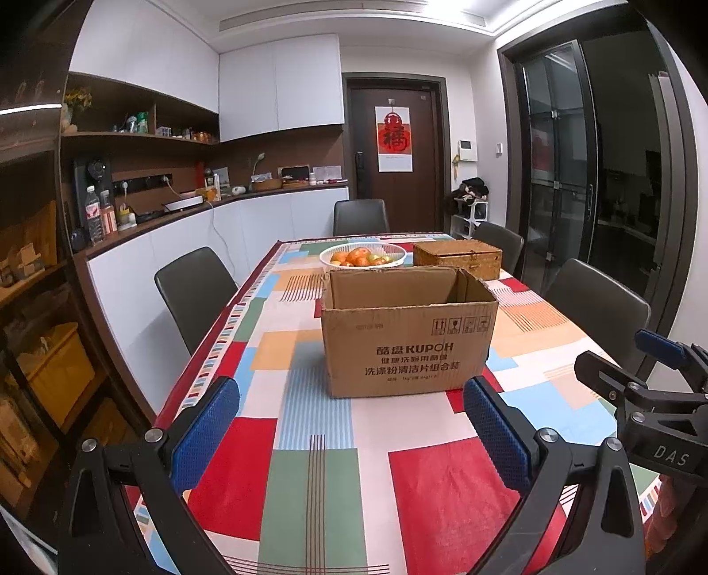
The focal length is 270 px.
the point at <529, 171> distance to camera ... 1.53 m
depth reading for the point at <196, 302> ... 0.86 m
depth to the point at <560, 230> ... 1.36 m
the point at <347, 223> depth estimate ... 1.84 m
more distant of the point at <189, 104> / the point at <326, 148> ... the point at <326, 148>
